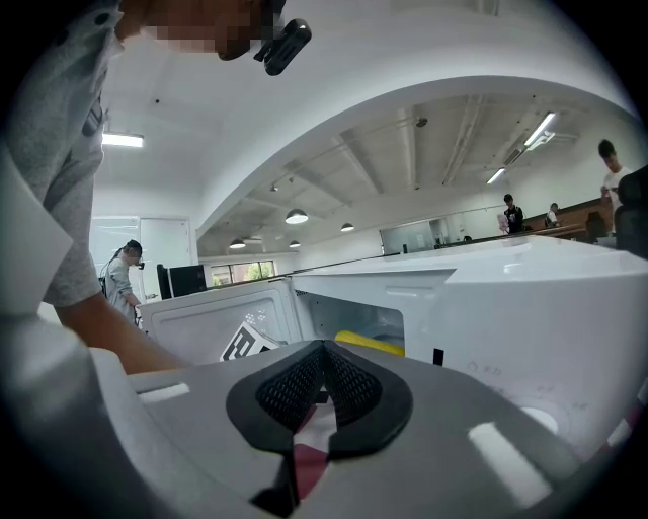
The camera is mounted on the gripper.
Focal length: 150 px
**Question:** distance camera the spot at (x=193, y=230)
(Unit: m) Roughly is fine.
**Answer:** I'd say 2.41 m.

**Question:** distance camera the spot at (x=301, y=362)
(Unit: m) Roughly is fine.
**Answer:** I'd say 0.08 m.

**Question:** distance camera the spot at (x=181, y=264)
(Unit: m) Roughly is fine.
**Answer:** I'd say 2.22 m.

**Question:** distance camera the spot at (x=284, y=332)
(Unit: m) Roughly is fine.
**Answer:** I'd say 0.33 m.

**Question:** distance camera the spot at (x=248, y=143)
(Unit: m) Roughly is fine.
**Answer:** I'd say 1.49 m.

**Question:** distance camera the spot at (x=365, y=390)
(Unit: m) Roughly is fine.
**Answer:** I'd say 0.07 m.

